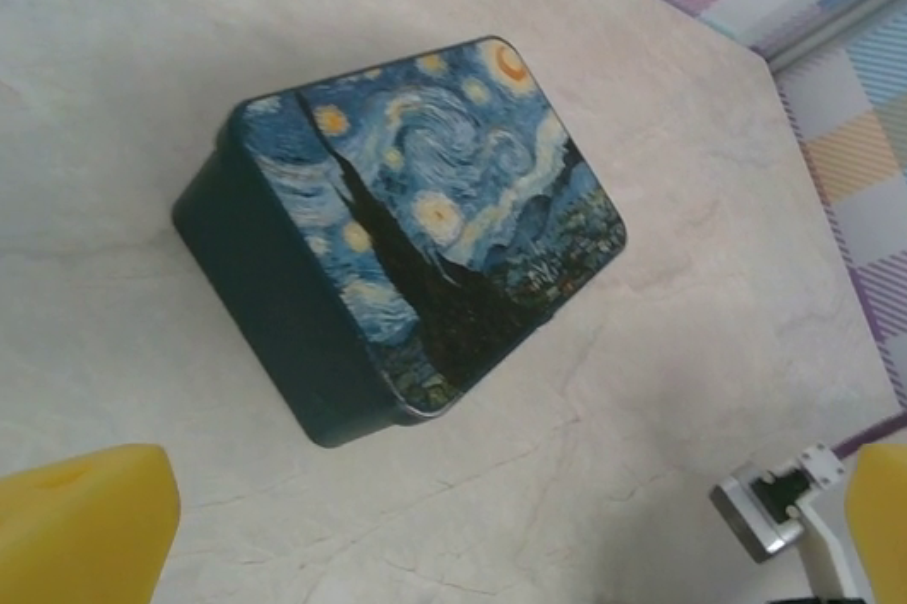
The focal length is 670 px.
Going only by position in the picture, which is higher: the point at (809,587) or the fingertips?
The fingertips.
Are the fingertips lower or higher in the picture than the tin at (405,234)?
Lower.
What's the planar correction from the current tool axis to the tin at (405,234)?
Left: 38 millimeters / down: 41 millimeters.
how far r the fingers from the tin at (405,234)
167 millimeters.
